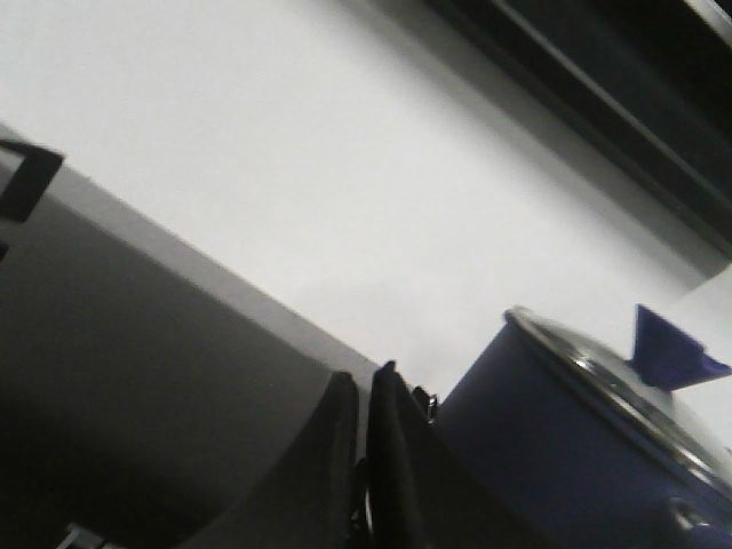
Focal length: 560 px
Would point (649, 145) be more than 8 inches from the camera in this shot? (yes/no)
yes
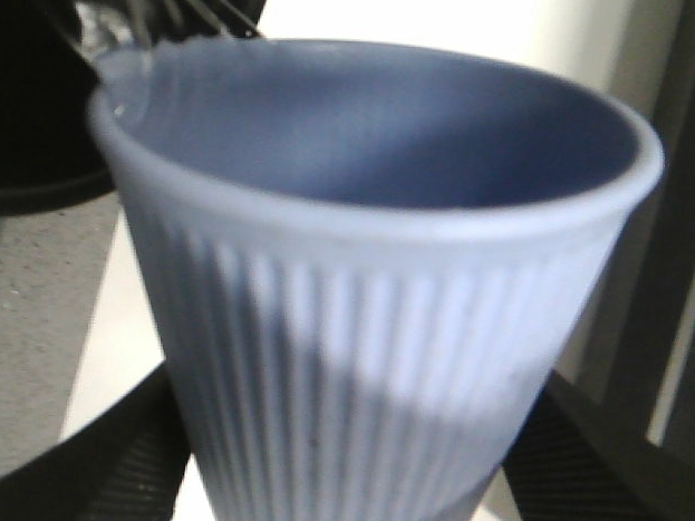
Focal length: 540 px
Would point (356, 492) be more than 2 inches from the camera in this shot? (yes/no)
yes
